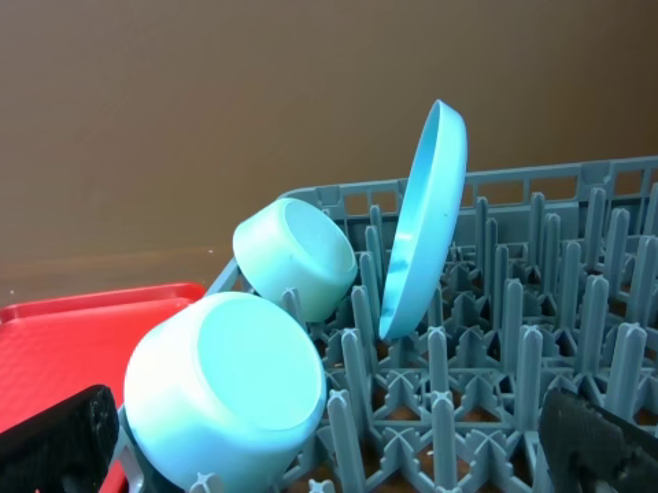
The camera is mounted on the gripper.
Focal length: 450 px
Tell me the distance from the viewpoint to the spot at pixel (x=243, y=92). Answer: About 0.579 meters.
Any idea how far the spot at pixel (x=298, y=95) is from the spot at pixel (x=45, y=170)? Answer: Looks like 0.397 meters.
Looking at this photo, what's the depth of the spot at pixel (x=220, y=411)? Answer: Around 0.216 meters.
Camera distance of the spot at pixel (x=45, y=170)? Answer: About 0.653 meters from the camera.
